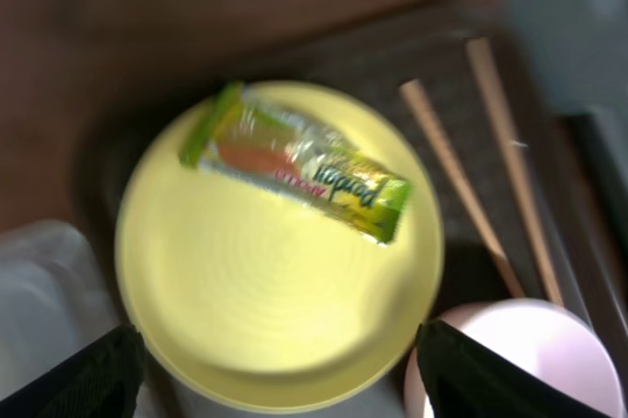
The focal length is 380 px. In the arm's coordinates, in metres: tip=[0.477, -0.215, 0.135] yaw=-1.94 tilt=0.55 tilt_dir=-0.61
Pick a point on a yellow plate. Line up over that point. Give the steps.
Yellow plate: at (277, 307)
Spot straight below the gripper: (241, 283)
Error right in the picture ≈ 0.022 m
Error up in the picture ≈ -0.015 m
Picture right, in the arm's axes = (cos(yaw), sin(yaw)) = (cos(-1.94), sin(-1.94)) = (-0.361, -0.933)
Picture up, in the arm's axes = (-sin(yaw), cos(yaw)) = (0.933, -0.361)
Move = error right · picture right + error up · picture up = 0.022 · (-0.361, -0.933) + (-0.015) · (0.933, -0.361) = (-0.022, -0.015) m
New position = tip + move = (0.477, -0.215) + (-0.022, -0.015) = (0.455, -0.230) m
Length of the move = √((-0.022)² + (-0.015)²) = 0.027 m
Lined up to begin with (within 0.02 m)? 0.027 ≥ 0.02, so no
